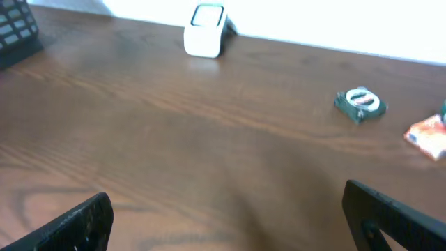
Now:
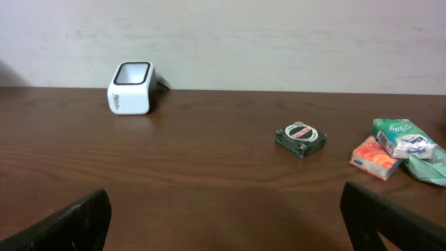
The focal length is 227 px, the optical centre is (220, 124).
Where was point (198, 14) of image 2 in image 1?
out of view
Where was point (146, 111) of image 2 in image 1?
[217, 55]
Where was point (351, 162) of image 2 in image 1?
[406, 135]
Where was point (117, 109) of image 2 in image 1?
[191, 51]
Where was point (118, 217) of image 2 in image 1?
[196, 142]
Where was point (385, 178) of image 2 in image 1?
[436, 158]
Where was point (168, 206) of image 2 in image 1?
[234, 141]
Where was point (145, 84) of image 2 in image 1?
[219, 29]
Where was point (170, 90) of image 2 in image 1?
[237, 36]
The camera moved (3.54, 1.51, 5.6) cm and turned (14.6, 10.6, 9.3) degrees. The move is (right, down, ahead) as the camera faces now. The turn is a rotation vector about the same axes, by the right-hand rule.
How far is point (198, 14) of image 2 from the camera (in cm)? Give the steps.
Match in image 1: out of view, so can't triangulate
Estimated depth ≈ 53.2 cm
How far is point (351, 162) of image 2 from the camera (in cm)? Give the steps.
Match in image 1: (406, 135)
Lens distortion: small
Without the rotation = (406, 135) rotated by (-14.6, -10.6, -9.3) degrees = (352, 165)
Disparity in y = 165 − 162 = 3 px, too small to triangulate
Estimated depth ≈ 35.7 cm
